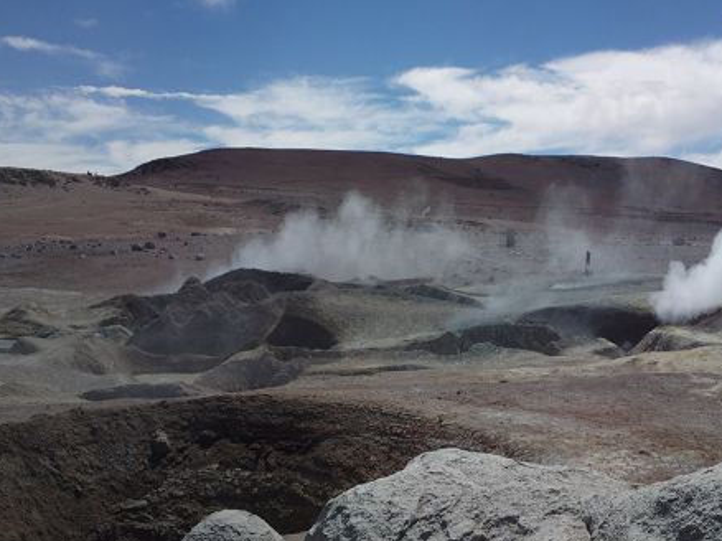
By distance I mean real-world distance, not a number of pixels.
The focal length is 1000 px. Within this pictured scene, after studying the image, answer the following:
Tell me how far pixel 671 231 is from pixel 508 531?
49.9 meters

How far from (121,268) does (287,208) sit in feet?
67.1

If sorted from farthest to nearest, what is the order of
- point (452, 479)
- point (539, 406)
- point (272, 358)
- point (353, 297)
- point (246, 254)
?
point (246, 254), point (353, 297), point (272, 358), point (539, 406), point (452, 479)

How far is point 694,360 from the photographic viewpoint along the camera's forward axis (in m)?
11.8

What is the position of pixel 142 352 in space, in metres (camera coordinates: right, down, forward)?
(-3.45, 1.32, 16.36)

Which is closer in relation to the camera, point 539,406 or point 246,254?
point 539,406

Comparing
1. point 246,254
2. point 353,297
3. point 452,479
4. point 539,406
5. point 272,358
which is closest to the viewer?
point 452,479

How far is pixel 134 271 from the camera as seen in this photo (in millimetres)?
31187

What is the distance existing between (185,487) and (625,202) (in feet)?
191

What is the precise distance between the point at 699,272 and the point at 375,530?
1543cm

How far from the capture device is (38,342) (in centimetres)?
1575

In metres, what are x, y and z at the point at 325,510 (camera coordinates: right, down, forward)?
(-0.16, 1.07, 4.44)

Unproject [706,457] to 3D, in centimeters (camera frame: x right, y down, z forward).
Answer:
(265, 143, 738)

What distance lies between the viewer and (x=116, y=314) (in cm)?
1962

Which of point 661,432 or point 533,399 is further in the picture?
point 533,399

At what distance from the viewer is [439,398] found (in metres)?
9.80

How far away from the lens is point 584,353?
15.0m

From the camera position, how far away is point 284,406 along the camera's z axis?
9276mm

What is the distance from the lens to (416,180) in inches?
2504

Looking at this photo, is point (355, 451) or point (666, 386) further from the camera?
point (666, 386)

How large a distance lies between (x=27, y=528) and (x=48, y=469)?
66 centimetres

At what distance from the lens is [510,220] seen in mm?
52046

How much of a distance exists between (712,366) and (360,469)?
503cm
